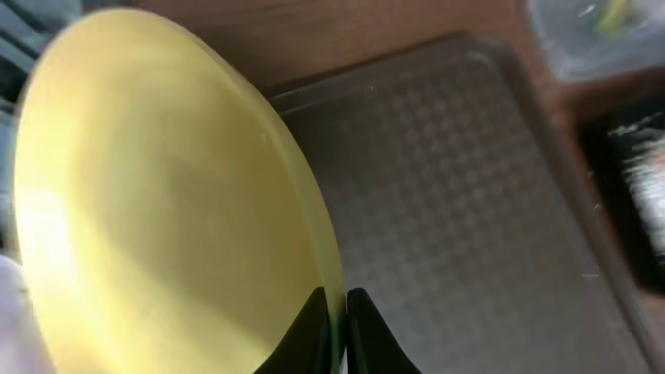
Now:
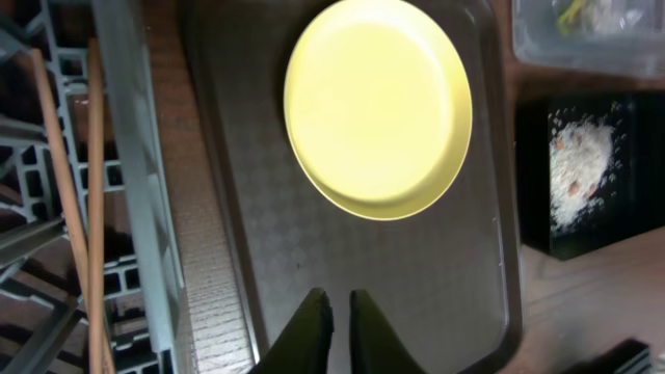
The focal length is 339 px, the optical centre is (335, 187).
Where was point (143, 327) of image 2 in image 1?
out of view
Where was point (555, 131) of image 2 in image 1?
[649, 143]
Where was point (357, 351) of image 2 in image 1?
on the gripper
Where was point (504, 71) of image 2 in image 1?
[544, 99]
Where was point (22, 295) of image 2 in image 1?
out of view
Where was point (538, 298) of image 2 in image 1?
out of view
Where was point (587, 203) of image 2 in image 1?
out of view
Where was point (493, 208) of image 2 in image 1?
[580, 254]
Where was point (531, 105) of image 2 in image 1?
[594, 125]
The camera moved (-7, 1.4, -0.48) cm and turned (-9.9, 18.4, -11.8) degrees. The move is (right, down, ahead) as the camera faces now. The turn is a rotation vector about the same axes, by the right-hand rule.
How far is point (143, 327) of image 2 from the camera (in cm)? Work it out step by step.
Match in image 1: out of view, so can't triangulate
Depth ≈ 22.5 cm
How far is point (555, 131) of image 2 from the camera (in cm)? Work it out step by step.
Match in image 1: (649, 143)
Lens distortion: small
With the camera's turn undone = (649, 143) rotated by (9.9, -18.4, 11.8) degrees = (500, 141)
Disparity in x = 500 - 555 = -55 px
Pixels from centre = 500 - 335 = 165 px
Depth = (focal length × move right - pixels from centre × move ahead) / disparity = (339 × (-7) - 165 × (-0.48)) / (-55) = (-2373 - (-79.2)) / (-55) = -2293.8 / (-55) = 41.7 cm
